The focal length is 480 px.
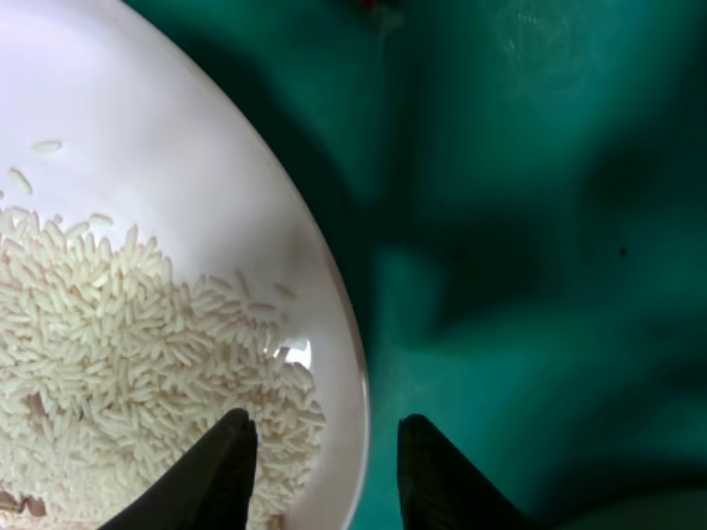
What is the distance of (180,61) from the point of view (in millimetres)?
90

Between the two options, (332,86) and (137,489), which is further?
(137,489)

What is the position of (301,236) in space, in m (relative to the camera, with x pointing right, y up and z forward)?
(-0.011, 0.006, 0.100)

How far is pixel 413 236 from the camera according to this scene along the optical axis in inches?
4.07

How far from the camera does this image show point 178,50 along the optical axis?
0.300ft

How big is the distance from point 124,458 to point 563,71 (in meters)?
0.14

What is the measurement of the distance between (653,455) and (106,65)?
0.487 ft

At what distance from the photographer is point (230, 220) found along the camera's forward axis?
100mm

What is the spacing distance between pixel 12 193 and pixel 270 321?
0.07 metres

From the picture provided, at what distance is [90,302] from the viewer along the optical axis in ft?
0.36

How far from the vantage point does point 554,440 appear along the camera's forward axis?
0.12 meters

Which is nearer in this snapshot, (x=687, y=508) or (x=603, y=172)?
(x=603, y=172)

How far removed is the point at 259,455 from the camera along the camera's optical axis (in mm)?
120

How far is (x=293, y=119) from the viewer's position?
0.319 ft

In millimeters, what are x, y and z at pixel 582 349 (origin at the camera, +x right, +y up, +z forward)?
(51, -19, 109)

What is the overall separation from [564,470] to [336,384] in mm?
61

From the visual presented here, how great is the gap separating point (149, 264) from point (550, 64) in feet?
0.30

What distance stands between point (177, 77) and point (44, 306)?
0.215ft

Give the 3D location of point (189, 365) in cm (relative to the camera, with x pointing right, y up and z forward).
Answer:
(-3.9, -2.4, 11.2)

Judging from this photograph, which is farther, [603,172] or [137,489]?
[137,489]

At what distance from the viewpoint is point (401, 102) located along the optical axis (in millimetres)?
94
